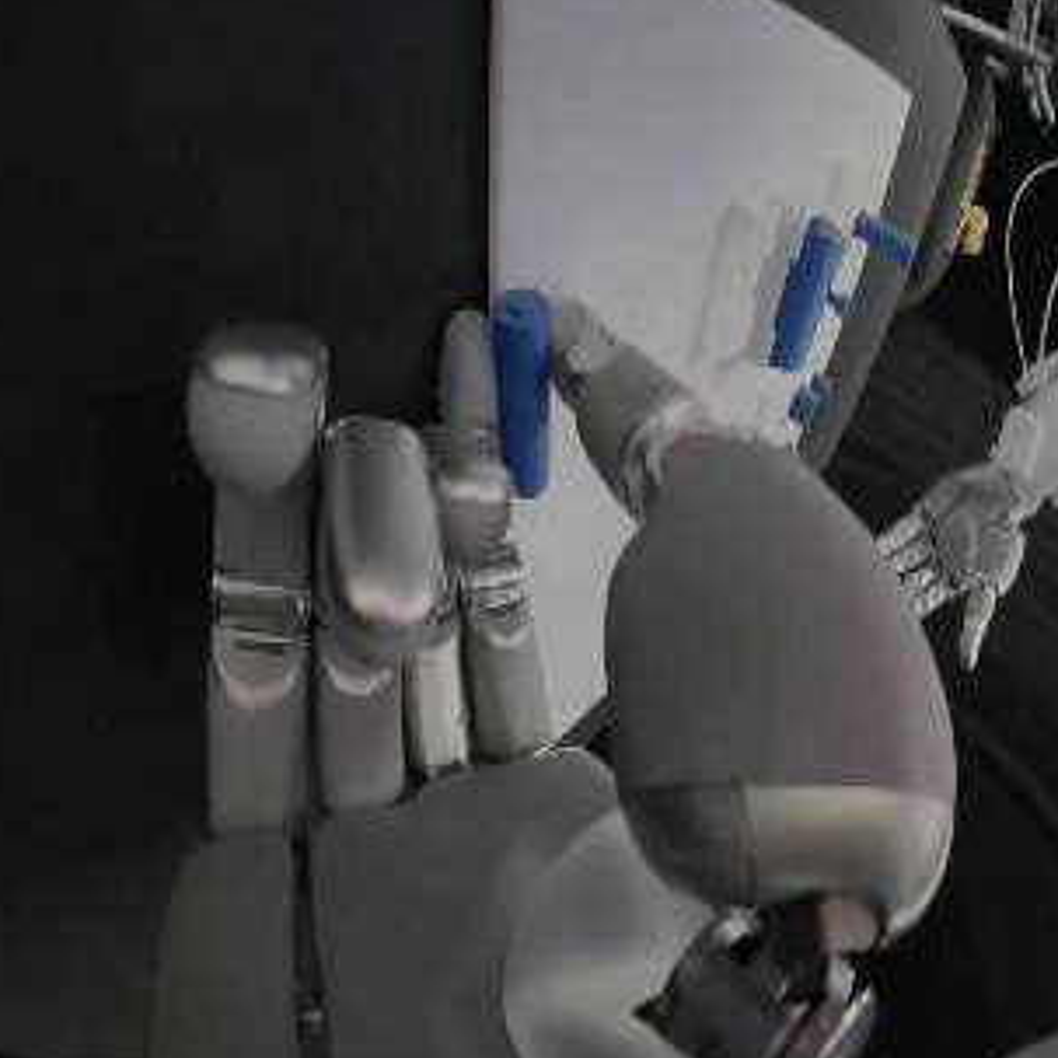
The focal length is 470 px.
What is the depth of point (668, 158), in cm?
13.4
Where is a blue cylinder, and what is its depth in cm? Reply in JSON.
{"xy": [518, 319], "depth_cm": 11.5}
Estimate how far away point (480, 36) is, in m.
0.08
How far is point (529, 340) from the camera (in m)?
0.12
